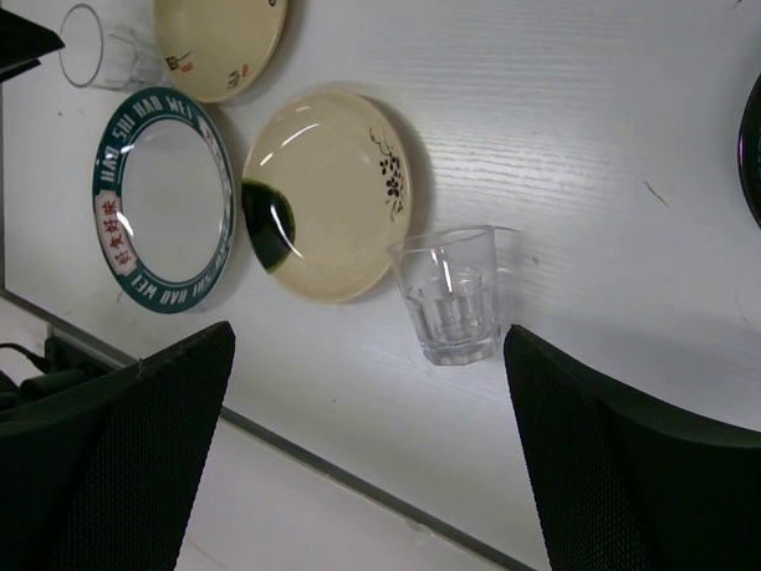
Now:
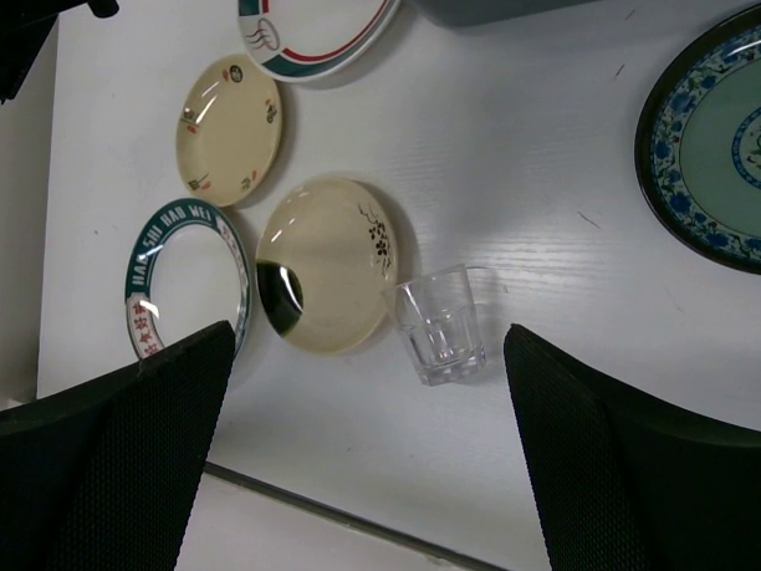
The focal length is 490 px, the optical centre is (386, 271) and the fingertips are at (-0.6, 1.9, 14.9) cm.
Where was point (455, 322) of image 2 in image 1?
[472, 296]
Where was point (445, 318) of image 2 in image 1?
[461, 291]
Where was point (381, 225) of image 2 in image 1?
[395, 159]
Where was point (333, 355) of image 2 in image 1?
[326, 302]
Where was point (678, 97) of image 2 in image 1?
out of view
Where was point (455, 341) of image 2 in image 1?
[470, 318]
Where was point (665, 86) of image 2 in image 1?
out of view
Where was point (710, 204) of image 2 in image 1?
out of view
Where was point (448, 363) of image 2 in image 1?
[458, 344]
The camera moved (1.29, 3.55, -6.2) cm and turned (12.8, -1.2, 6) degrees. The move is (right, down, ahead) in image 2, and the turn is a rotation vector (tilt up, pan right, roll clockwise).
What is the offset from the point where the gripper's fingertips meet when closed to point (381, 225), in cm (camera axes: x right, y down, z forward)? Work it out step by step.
Same point in image 1: (395, 159)
Lens distortion: small
With the camera's turn undone = (395, 159) rotated by (-12.8, 1.2, -6) degrees = (399, 269)
Shift in y = 269 - 225 = 44 px
Pixels from centre = 269 - 271 = -2 px
Depth = (focal length × move down - pixels from centre × move ahead) / shift = (490 × 3.55 - (-2) × (-6.2)) / 44 = (1739.5 - 12.4) / 44 = 1727.1 / 44 = 39.3 cm
Right of the camera = (x - centre x) × depth / focal length = (381 - 386) × 39.3 / 490 = -0.4 cm
Down from the camera = (y - centre y) × depth / focal length = (225 - 271) × 39.3 / 490 = -3.7 cm
From the fingertips = (right, down, depth) - fingertips = (-0.4, -3.7, 39.3) - (-0.6, 1.9, 14.9) = (0.2, -5.6, 24.4) cm
If I closed now, would that point be between the fingertips? no
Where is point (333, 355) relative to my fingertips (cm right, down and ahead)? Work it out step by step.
Same point in image 1: (326, 302)
Lens distortion: small
With the camera's turn undone = (326, 302) rotated by (-12.8, 1.2, -6) degrees = (344, 421)
Shift in y = 421 - 355 = 66 px
Pixels from centre = 421 - 271 = 150 px
Depth = (focal length × move down - pixels from centre × move ahead) / shift = (490 × 3.55 - 150 × (-6.2)) / 66 = (1739.5 - (-930)) / 66 = 2669.5 / 66 = 40.4 cm
Right of the camera = (x - centre x) × depth / focal length = (333 - 386) × 40.4 / 490 = -4.4 cm
Down from the camera = (y - centre y) × depth / focal length = (355 - 271) × 40.4 / 490 = 6.9 cm
From the fingertips = (right, down, depth) - fingertips = (-4.4, 6.9, 40.4) - (-0.6, 1.9, 14.9) = (-3.8, 5.0, 25.5) cm
If I closed now, would that point be between the fingertips? no
